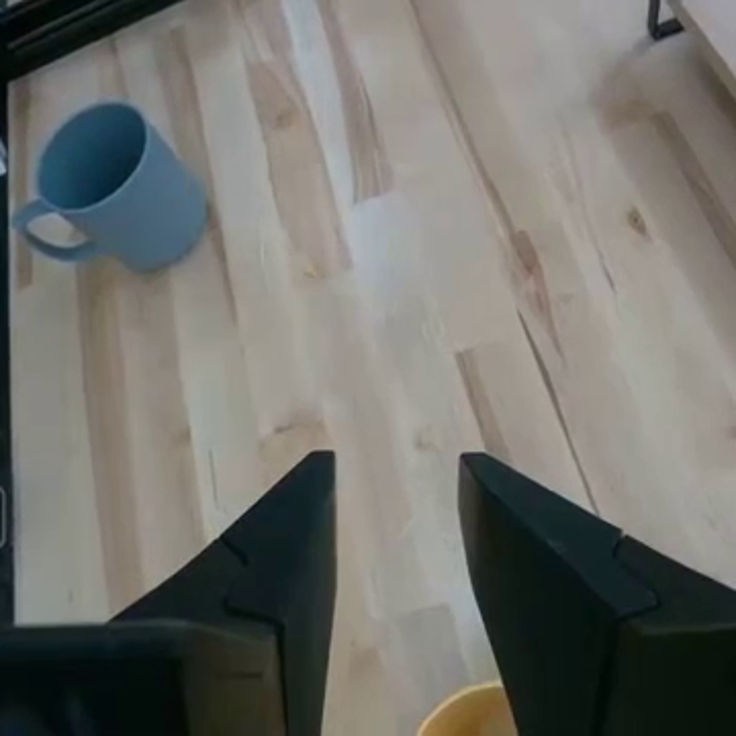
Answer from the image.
Horizontally, the grey-blue mug @ (111, 201) is offset from the gripper to the left.
The remaining forward travel before the fingers are even with the grey-blue mug @ (111, 201) is 32.3 centimeters.
Aligning the fingers with the grey-blue mug @ (111, 201), as seen in the wrist camera, takes a vertical move of 0.7 centimeters up.
